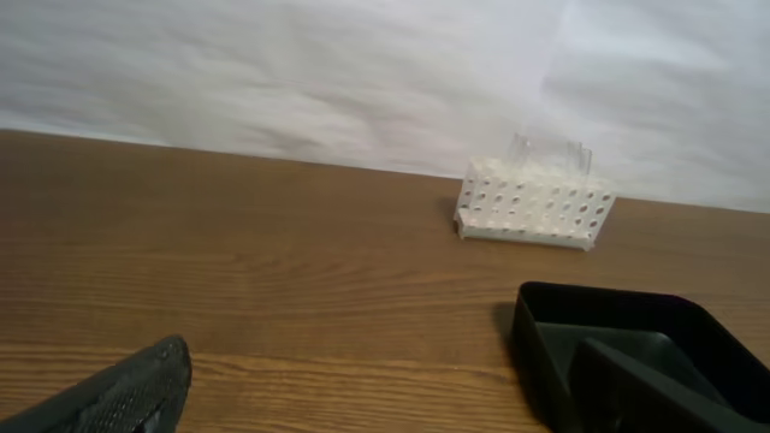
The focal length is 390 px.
Query: Tell me which way, left or right, the TCP should go for the white perforated plastic rack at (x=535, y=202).
A) left
B) right
Result: B
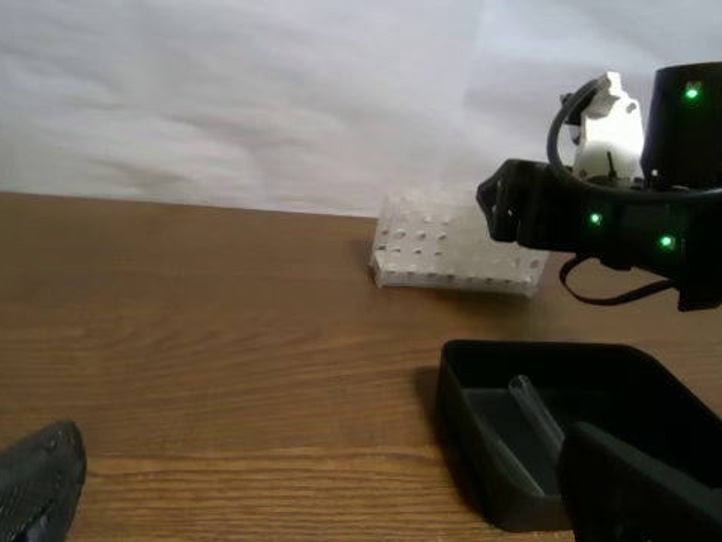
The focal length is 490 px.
Query: Tell me which way, left or right, the TCP should go for the white perforated plastic rack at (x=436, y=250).
A) left
B) right
Result: B
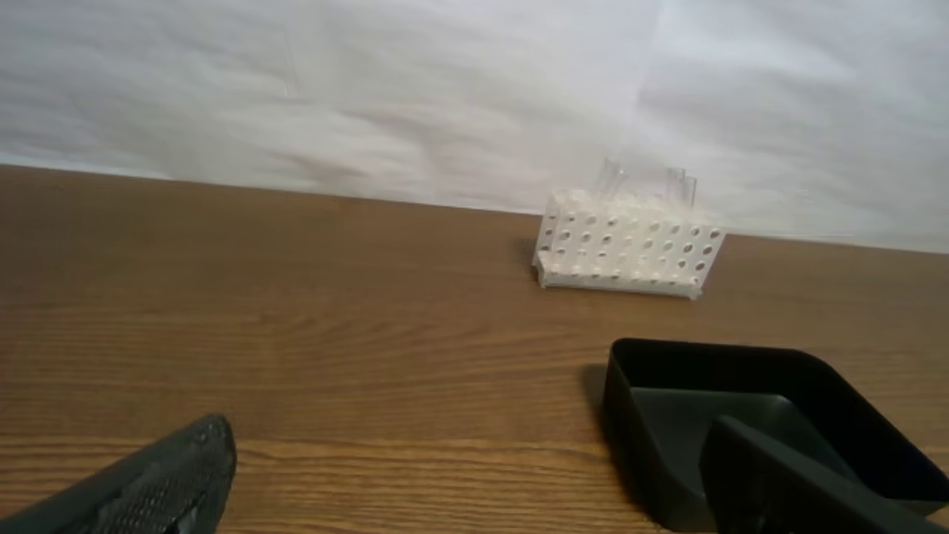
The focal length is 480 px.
Query: Tell me which way, left or right, the TCP should go for the white perforated plastic rack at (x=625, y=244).
A) left
B) right
Result: B
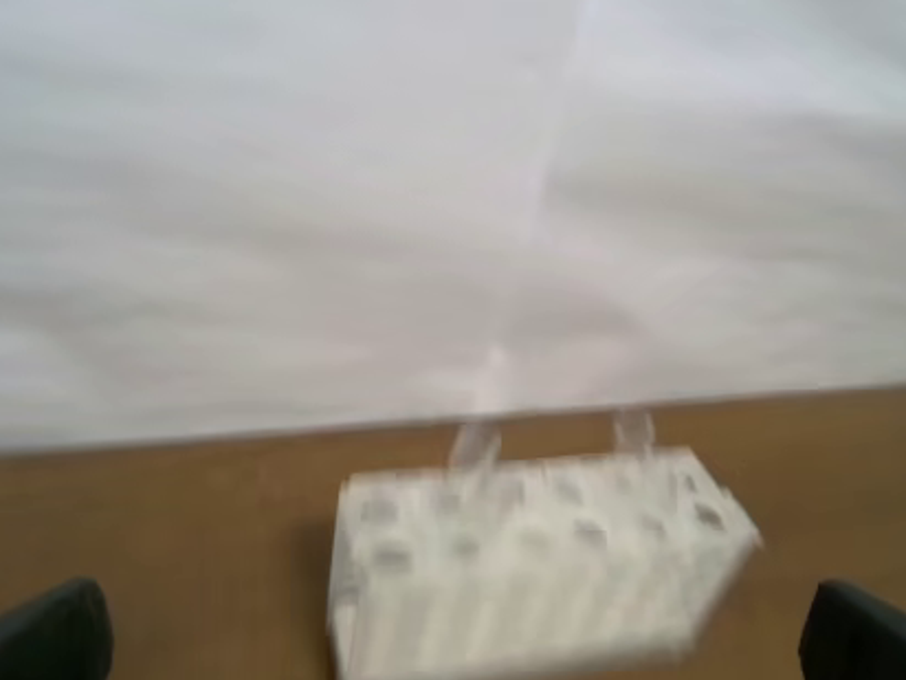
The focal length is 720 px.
Query: Tell me which way, left or right, the TCP should go for the white perforated plastic rack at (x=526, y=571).
A) left
B) right
Result: B
